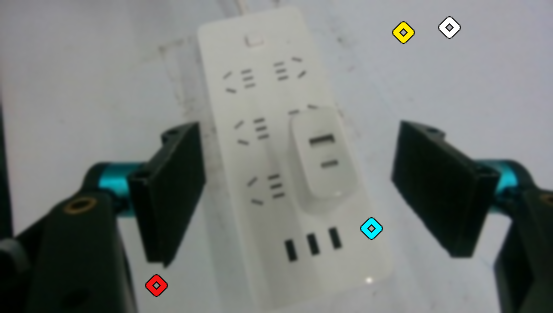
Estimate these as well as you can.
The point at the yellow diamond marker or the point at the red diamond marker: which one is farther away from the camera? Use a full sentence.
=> From the camera's viewpoint, the farther of the point at the yellow diamond marker and the point at the red diamond marker is the point at the yellow diamond marker.
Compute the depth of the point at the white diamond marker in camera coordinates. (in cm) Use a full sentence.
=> From the viewpoint of this photo, the point at the white diamond marker is 25.9 centimetres away.
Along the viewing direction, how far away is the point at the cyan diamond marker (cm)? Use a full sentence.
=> In this image, the depth of the point at the cyan diamond marker is roughly 17.1 centimetres.
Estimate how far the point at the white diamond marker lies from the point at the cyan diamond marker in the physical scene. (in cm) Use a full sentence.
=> The straight-line distance between the point at the cyan diamond marker and the point at the white diamond marker is 21.2 centimetres.
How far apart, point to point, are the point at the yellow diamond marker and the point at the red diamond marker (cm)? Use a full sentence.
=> The Euclidean distance from the point at the yellow diamond marker to the point at the red diamond marker measures 28.8 centimetres.
